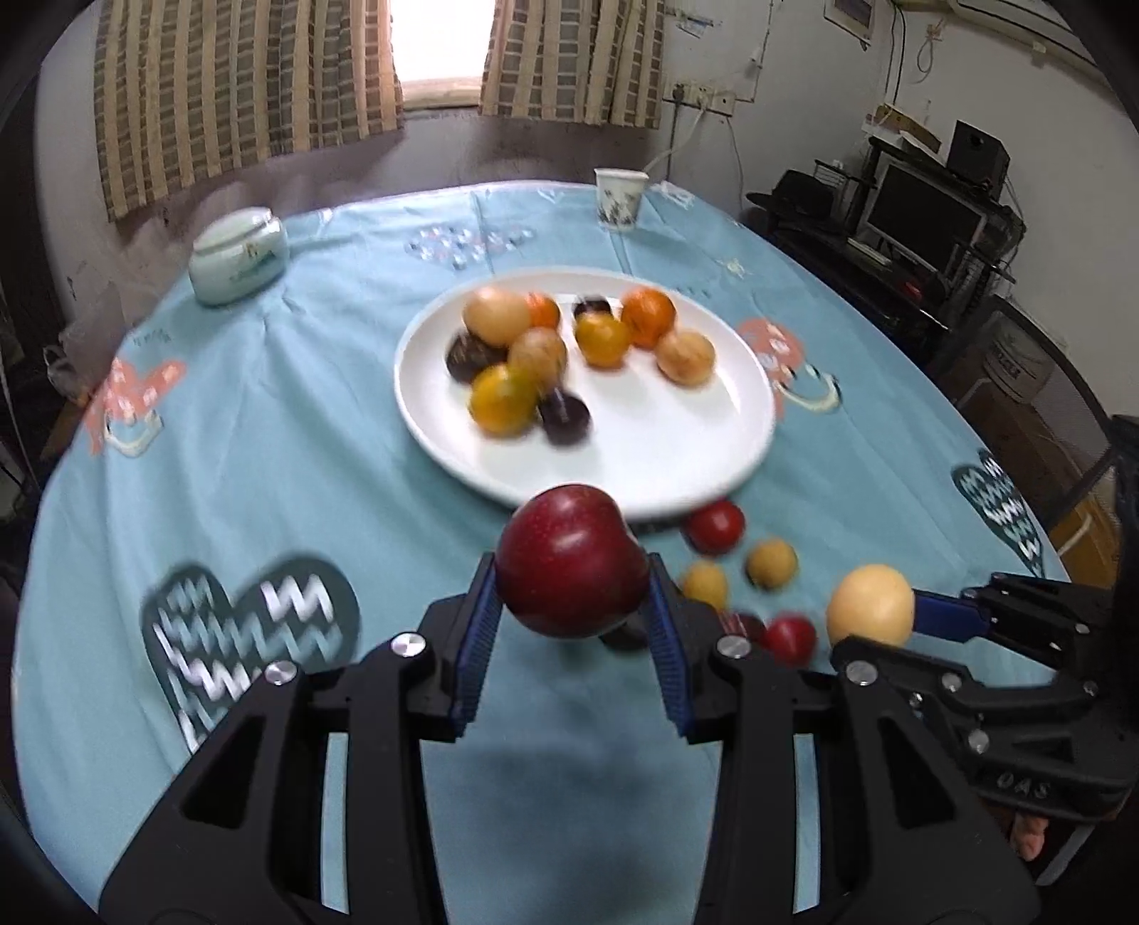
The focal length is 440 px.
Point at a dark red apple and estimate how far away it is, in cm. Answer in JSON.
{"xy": [570, 559], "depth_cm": 9.8}
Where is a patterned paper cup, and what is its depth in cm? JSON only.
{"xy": [620, 196], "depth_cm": 50.9}
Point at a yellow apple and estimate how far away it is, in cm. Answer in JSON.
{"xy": [870, 605], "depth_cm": 12.2}
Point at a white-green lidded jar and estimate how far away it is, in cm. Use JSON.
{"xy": [239, 256], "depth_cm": 34.5}
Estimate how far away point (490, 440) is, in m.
0.264
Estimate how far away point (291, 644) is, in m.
0.167
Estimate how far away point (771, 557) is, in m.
0.205
